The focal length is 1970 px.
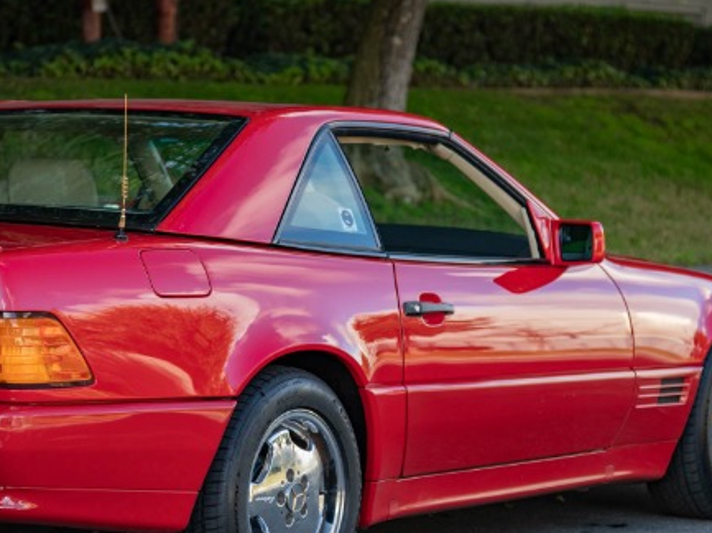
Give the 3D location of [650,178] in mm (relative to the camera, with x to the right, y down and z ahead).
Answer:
(3365, -1006, 22465)

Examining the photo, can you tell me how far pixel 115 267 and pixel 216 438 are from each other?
1.83 feet

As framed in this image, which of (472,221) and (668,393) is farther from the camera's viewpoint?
(472,221)

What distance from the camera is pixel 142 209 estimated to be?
5.73m

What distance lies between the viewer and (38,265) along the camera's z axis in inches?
201

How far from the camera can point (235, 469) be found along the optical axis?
5.49 m

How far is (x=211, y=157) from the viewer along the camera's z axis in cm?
586

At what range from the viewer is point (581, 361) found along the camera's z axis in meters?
6.84

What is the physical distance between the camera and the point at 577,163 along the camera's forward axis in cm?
2216

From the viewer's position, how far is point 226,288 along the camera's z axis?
5495mm

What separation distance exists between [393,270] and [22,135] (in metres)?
1.33

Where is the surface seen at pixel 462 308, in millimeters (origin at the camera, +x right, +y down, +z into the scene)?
(344, 135, 6320)

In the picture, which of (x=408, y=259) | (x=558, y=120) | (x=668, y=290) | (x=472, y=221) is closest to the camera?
(x=408, y=259)

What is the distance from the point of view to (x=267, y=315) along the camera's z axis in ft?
18.3

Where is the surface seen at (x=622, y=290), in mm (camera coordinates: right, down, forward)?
(967, 86, 7125)

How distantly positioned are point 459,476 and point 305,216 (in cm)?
106

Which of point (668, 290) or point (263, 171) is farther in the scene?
point (668, 290)

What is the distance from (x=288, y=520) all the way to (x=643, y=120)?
20002mm

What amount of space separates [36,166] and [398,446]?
4.71 feet

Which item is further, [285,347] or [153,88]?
[153,88]

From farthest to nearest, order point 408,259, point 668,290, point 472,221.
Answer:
point 472,221
point 668,290
point 408,259

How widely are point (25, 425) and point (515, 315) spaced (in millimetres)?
2084

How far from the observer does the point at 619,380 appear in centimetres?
704
